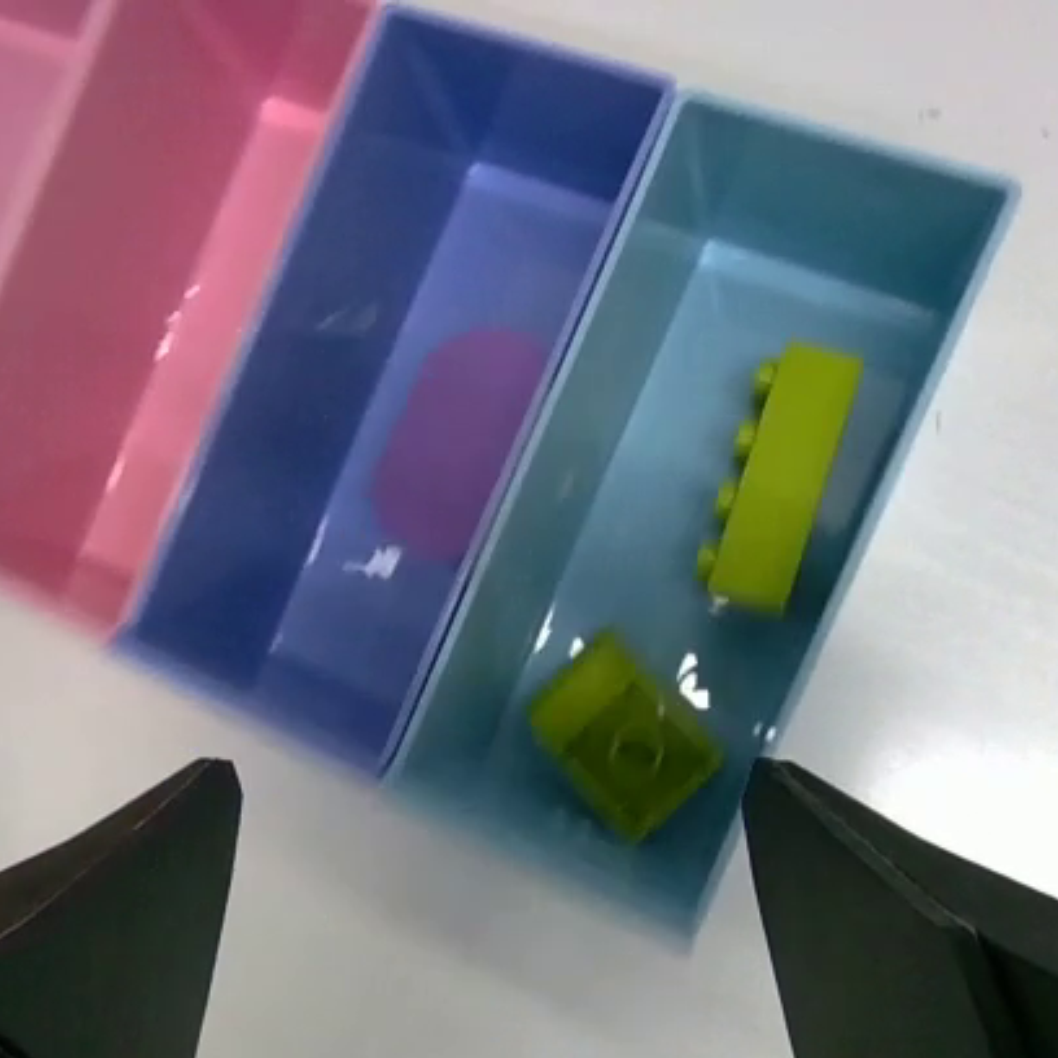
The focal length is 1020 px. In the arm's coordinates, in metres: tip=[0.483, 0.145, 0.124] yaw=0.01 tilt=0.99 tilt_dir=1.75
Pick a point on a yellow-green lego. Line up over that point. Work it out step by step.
Yellow-green lego: pixel (636, 753)
Spot straight below the gripper: (608, 768)
Error right in the picture ≈ 0.007 m
Error up in the picture ≈ 0.004 m
Picture right, in the arm's axes = (cos(yaw), sin(yaw)) = (cos(0.01), sin(0.01)) = (1.000, 0.010)
Picture up, in the arm's axes = (-sin(yaw), cos(yaw)) = (-0.010, 1.000)
Move = error right × picture right + error up × picture up = 0.007 × (1.000, 0.010) + 0.004 × (-0.010, 1.000) = (0.007, 0.004) m
New position = tip + move = (0.483, 0.145) + (0.007, 0.004) = (0.490, 0.149) m
Distance to move = √(0.007² + 0.004²) = 0.008 m
Lined up to begin with (within 0.02 m)? 0.008 < 0.02, so yes
